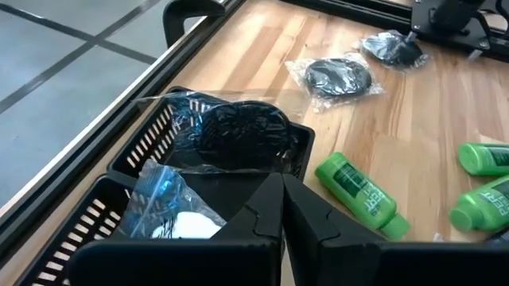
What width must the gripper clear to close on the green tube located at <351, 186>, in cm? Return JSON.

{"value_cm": 3.5}

